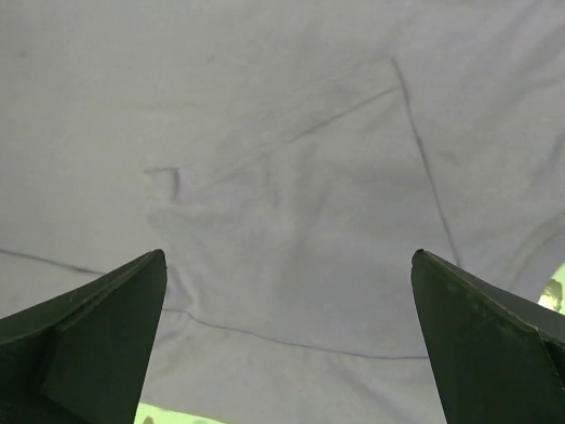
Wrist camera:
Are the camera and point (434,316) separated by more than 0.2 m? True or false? false
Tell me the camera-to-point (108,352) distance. The depth is 0.104 m.
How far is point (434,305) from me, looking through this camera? Roughly 0.125 m.
